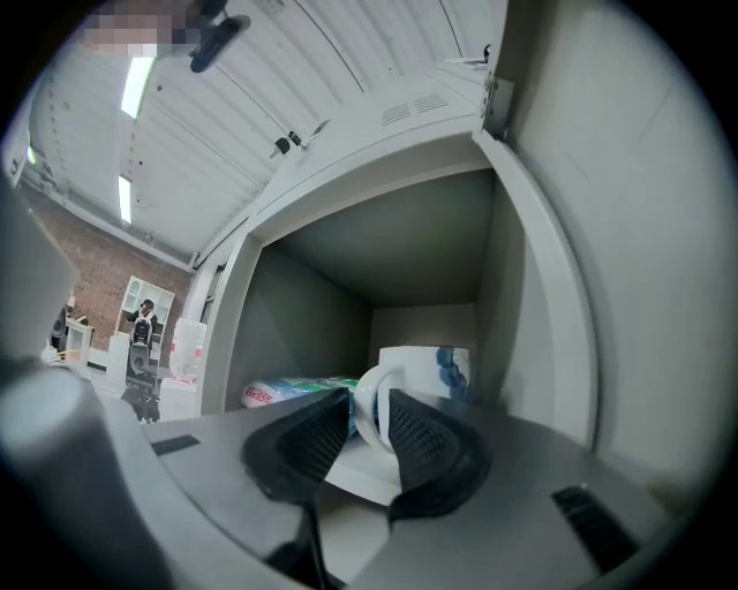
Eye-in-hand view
| pixel x=305, y=367/pixel x=421, y=358 farther from lens | Pixel x=305, y=367 |
| line length pixel x=421, y=358 to pixel x=218, y=355 | 7.7 in |
| distance from camera to pixel x=443, y=295 | 14.8 in |
| pixel x=218, y=355 camera distance | 5.6 in |
| straight-line distance pixel x=236, y=343 to pixel x=231, y=308 | 1.6 in |
| farther from lens, pixel x=231, y=308 or pixel x=315, y=184 | Pixel x=231, y=308 |
| pixel x=443, y=295 to pixel x=315, y=184 straight line | 13.3 in |
| pixel x=236, y=343 observed depth | 6.4 in |
